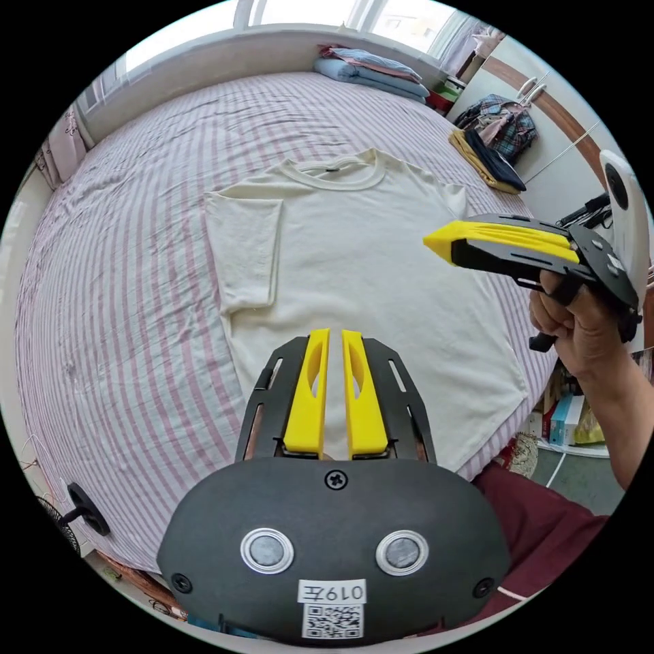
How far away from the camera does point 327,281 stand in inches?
11.61

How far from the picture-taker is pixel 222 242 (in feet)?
0.905

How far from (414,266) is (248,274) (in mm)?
288

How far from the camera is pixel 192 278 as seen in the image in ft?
0.865

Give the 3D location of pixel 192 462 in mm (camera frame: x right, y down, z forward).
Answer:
(-221, 212, 217)

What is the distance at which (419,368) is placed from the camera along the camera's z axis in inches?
11.66

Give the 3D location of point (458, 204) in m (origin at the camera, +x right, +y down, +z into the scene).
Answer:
(0.354, -0.346, 0.386)

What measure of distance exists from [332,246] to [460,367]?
12.71 inches

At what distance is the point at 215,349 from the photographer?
0.838ft

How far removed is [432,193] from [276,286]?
46.1 cm

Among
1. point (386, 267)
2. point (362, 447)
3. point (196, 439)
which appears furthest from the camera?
point (386, 267)

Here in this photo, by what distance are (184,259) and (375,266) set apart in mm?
332

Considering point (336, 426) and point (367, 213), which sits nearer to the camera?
point (336, 426)

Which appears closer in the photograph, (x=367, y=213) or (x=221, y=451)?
(x=221, y=451)

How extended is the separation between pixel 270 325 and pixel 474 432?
1.447ft

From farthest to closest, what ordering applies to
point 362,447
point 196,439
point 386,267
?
1. point 386,267
2. point 196,439
3. point 362,447

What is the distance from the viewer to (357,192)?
0.331 meters

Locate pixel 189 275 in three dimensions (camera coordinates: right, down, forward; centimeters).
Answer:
(-23.4, -9.3, 26.3)

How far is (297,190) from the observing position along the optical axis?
1.018 feet

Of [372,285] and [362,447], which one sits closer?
[362,447]

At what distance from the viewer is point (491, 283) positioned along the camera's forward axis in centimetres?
37.1

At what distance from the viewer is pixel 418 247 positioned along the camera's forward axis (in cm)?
33.4

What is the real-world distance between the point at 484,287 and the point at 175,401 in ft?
2.133
